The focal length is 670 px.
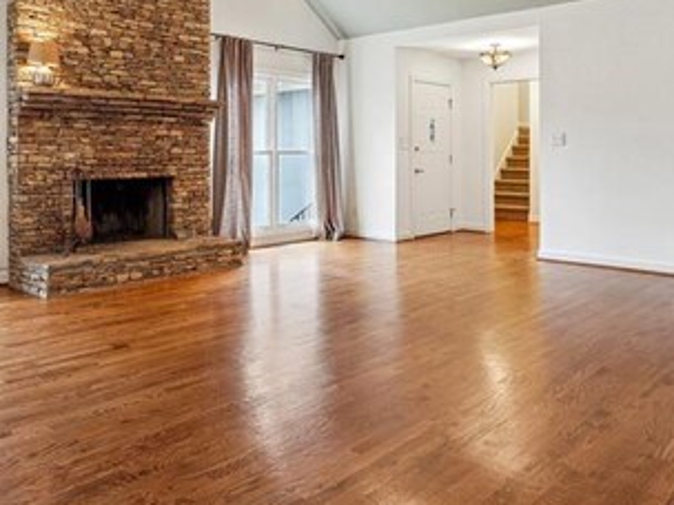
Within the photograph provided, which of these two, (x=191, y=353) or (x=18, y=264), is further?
(x=18, y=264)

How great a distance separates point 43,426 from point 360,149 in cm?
664

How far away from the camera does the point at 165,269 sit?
608 cm

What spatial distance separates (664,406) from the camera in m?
3.22

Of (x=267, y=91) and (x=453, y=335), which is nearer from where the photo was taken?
(x=453, y=335)

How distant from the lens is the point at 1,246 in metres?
5.57

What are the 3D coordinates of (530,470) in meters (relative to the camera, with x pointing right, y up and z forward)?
(0.68, -0.77, 2.55)

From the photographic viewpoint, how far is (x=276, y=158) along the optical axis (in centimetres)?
818

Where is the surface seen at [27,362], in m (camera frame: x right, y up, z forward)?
(-1.70, -0.59, 3.62)

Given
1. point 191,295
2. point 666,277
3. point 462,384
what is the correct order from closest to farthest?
point 462,384, point 191,295, point 666,277

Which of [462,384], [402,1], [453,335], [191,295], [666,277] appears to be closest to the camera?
[462,384]

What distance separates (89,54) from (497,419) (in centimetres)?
470

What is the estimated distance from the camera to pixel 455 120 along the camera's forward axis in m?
9.65

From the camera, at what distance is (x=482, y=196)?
984cm

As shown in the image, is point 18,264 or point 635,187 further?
point 635,187

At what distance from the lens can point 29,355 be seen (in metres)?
3.74

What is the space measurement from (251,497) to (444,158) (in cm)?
776

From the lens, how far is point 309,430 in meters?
2.83

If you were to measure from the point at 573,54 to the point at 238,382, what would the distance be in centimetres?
532

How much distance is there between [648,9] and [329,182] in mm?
4050

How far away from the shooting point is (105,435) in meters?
2.73

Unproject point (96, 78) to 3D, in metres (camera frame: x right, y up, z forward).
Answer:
(-2.19, 1.58, 5.80)

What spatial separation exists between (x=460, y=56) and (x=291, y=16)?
8.83 ft
